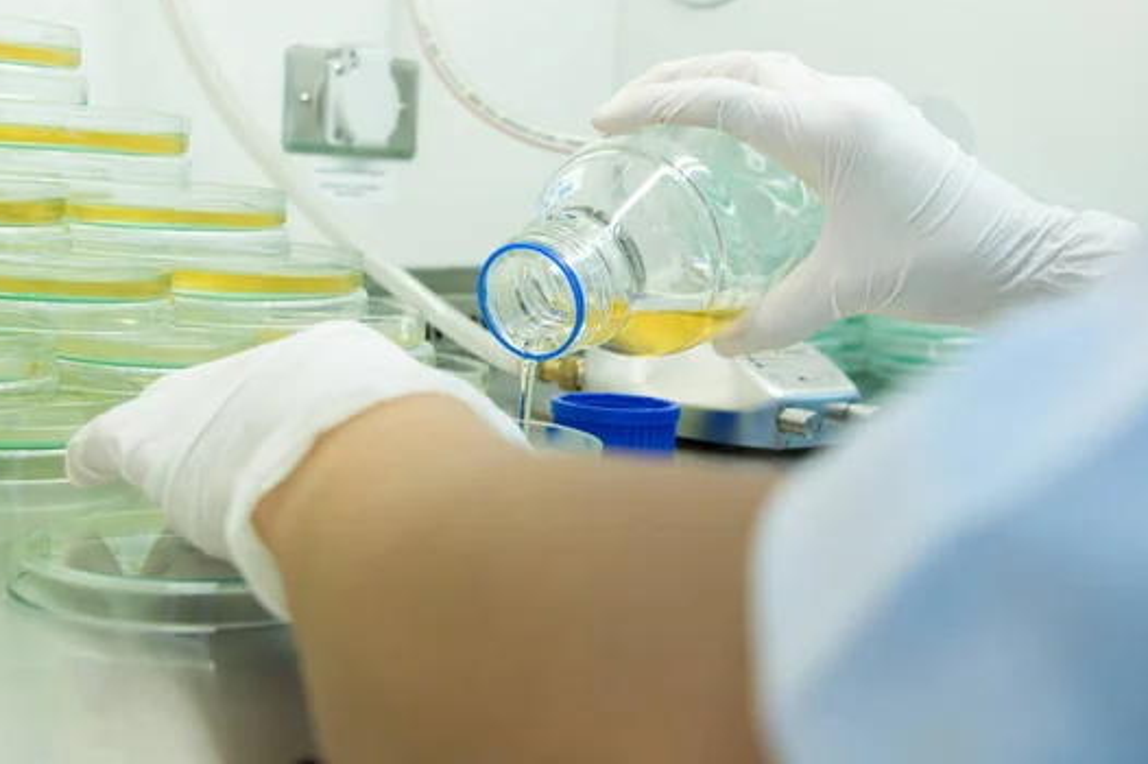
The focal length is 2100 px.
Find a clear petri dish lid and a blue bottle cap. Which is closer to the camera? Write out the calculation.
Clear petri dish lid: pixel (129, 577), depth ≈ 63.0 cm
Blue bottle cap: pixel (620, 422), depth ≈ 84.9 cm
Comparison: 63.0 < 84.9
Answer: clear petri dish lid
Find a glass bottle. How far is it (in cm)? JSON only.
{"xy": [649, 245], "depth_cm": 79.7}
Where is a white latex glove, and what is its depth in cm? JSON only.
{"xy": [874, 201], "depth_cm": 84.1}
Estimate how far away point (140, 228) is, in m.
0.83
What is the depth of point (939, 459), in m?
0.43
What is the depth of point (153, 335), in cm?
77.6
